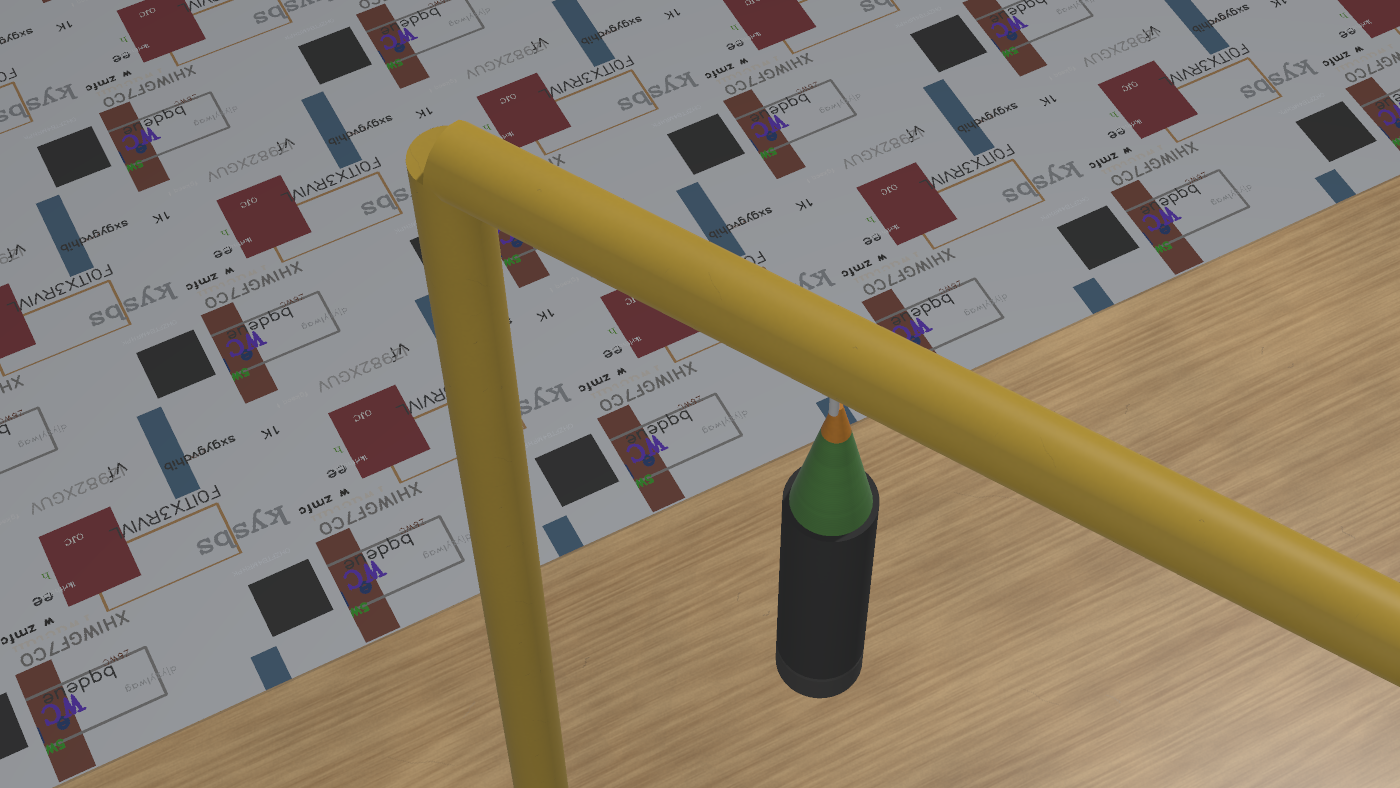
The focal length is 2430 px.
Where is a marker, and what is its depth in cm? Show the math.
Position in the image: (826, 564)
Opposite edges: (780, 548), (873, 552)
Apparent size = √((873 - 780)² + (552 - 548)²) = 93 px
Real size ≈ 1.5 cm
Depth = focal length × real size / apparent size = 2430 × 1.5 / 93 = 39.2 cm
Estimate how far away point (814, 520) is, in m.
0.387
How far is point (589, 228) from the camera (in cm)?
36.2
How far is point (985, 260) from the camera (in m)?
1.958
